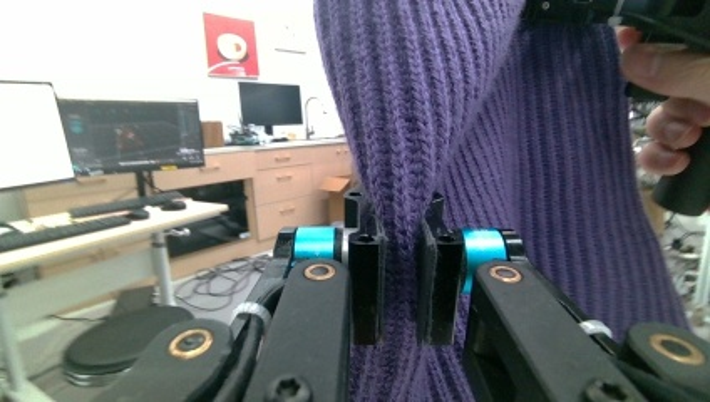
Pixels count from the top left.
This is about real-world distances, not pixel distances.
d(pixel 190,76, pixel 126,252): 1.76 m
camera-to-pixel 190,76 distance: 2.90 m
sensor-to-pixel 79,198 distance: 2.02 m
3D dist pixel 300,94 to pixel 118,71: 1.47 m
